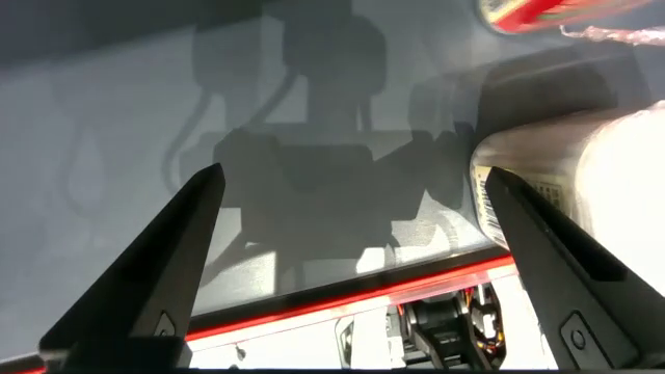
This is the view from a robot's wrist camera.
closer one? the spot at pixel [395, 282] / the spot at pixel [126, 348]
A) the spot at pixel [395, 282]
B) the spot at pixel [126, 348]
B) the spot at pixel [126, 348]
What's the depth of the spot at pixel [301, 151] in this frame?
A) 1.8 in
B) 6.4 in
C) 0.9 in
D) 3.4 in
B) 6.4 in
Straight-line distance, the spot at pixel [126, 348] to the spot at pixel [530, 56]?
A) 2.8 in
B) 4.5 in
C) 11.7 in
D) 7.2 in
D) 7.2 in
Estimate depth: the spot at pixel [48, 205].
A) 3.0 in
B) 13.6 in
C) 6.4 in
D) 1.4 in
C) 6.4 in
